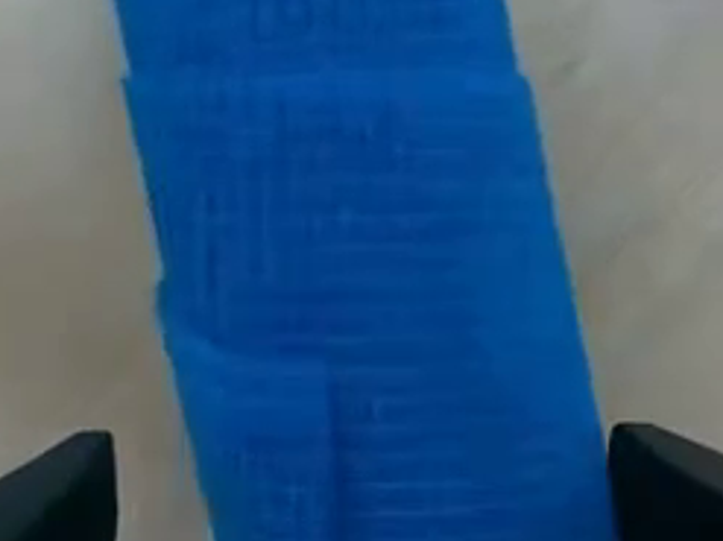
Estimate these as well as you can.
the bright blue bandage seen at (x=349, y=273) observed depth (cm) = 9.9
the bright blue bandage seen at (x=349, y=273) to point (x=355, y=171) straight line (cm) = 1.1
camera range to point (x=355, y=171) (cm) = 9.9
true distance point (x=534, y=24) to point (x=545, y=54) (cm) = 0.4
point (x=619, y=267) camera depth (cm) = 11.9
